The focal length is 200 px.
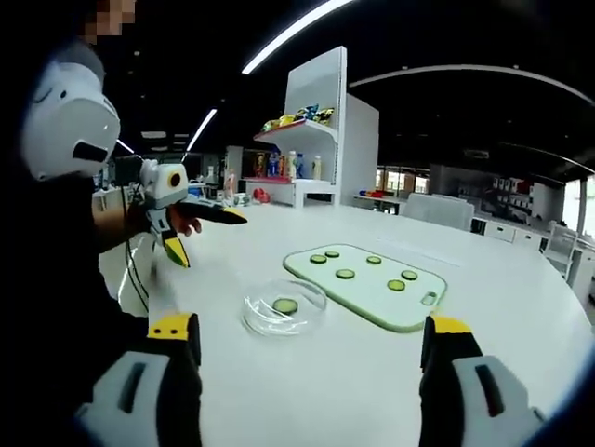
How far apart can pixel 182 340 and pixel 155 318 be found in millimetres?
179

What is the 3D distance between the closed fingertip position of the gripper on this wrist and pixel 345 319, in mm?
118

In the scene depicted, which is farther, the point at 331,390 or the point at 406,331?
the point at 406,331

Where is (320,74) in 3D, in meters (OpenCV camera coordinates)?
(0.107, -1.279, 1.315)

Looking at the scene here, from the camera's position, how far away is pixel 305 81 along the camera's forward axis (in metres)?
1.466

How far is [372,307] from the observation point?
23.7cm

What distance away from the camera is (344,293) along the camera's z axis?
0.888 ft

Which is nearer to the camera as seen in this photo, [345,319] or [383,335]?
[383,335]

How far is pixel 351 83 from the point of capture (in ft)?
9.473

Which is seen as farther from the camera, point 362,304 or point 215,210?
point 215,210

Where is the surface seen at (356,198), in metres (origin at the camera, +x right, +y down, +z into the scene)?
(0.756, -0.404, 2.959)

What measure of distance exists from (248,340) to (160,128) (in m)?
6.855

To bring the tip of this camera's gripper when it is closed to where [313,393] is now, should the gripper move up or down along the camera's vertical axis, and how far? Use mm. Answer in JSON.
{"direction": "down", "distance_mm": 84}

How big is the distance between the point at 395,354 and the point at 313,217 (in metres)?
0.735

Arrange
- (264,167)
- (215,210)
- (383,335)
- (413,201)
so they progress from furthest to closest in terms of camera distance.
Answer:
(264,167)
(413,201)
(215,210)
(383,335)

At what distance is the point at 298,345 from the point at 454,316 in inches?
8.73

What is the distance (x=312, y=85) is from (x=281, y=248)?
1585 millimetres

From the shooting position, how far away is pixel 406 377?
0.408 feet

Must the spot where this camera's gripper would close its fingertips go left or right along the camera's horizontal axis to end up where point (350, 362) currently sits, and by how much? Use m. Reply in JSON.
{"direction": "right", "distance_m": 0.031}

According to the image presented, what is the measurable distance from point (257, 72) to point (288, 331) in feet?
12.564

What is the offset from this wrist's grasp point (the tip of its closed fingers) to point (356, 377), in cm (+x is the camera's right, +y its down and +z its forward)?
(3.3, 8.3, 0.6)

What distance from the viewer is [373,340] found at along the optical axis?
0.599 ft

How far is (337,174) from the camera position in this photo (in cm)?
133.7

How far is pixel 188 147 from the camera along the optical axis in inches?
209.85

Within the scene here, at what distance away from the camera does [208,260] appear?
356mm

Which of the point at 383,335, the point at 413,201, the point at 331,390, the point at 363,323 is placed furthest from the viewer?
the point at 413,201

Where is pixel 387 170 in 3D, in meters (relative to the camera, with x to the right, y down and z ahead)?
(2.459, -1.670, 5.566)
